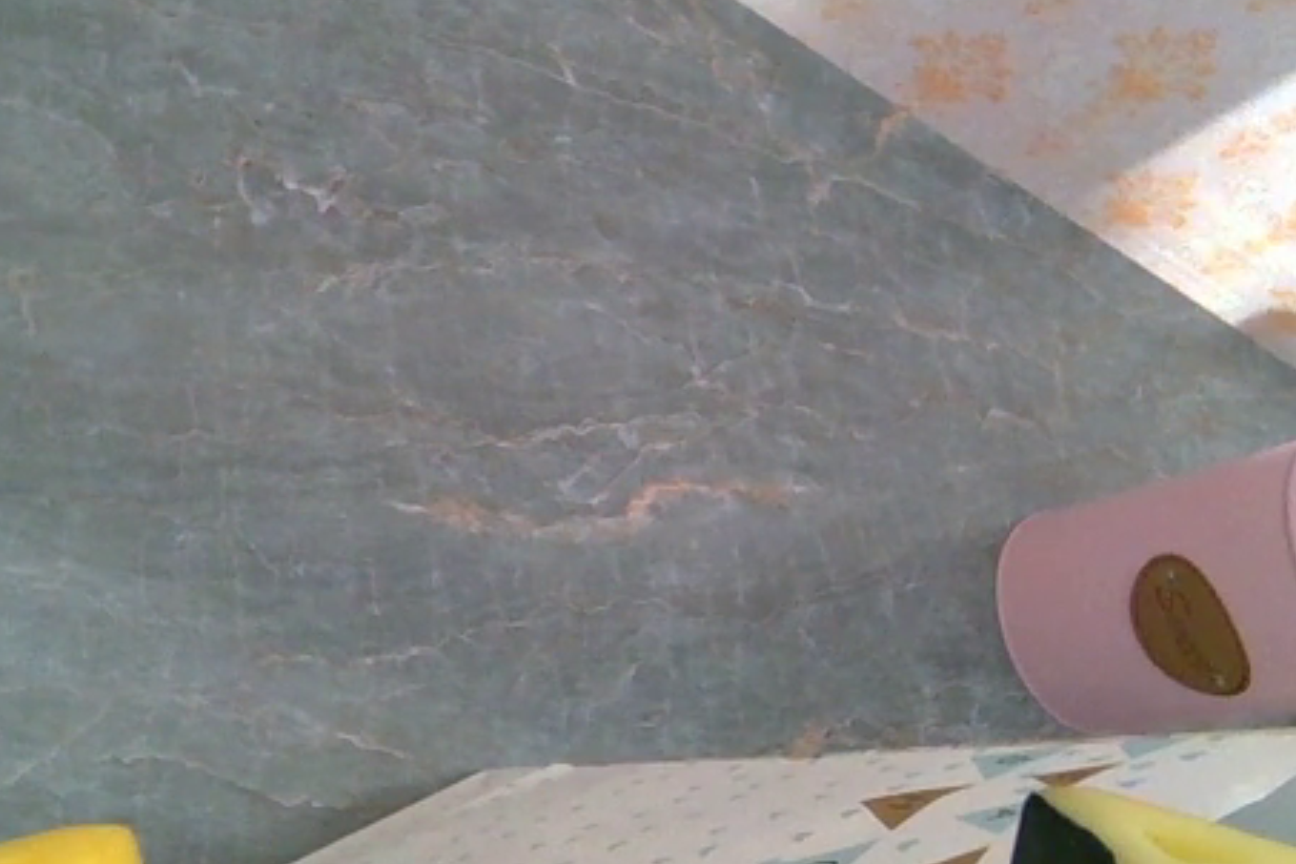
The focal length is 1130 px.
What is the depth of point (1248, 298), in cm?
66.3
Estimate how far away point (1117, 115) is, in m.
0.569
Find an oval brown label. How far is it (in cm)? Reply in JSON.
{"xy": [1188, 636], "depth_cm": 43.2}
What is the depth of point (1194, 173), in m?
0.592
